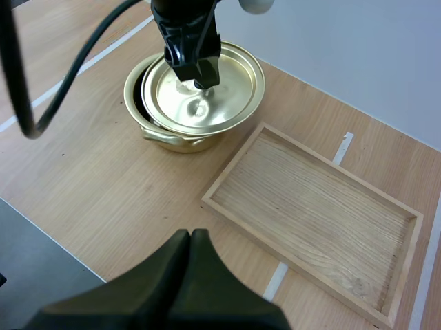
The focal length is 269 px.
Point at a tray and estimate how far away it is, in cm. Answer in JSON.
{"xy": [323, 205], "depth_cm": 37.3}
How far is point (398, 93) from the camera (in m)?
0.415
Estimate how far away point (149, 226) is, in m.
0.347
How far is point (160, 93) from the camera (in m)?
0.360
